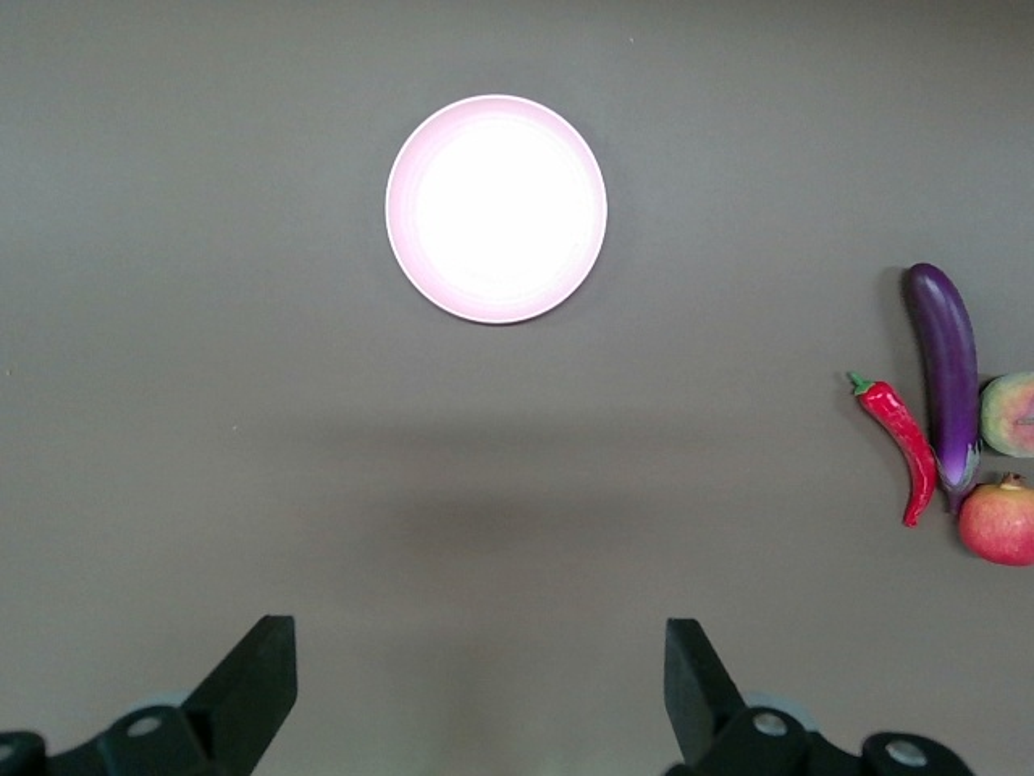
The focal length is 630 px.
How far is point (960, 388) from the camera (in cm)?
57.3
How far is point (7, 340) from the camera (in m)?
0.598
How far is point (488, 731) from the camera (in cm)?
67.1
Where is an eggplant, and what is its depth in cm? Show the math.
Position in the image: (939, 314)
Edge pixels: (930, 265), (970, 491)
Apparent size = √((970 − 930)² + (491 − 265)²) = 230 px
Physical size ≈ 22.4 cm
Depth = focal length × physical size / apparent size = 630 × 22.4 / 230 = 61.4 cm
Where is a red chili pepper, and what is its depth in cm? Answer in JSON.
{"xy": [878, 396], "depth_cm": 58.9}
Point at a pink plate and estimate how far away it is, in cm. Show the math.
Position in the image: (496, 194)
Edge pixels: (496, 96), (496, 322)
Apparent size = 322 − 96 = 226 px
Physical size ≈ 19.7 cm
Depth = focal length × physical size / apparent size = 630 × 19.7 / 226 = 54.9 cm
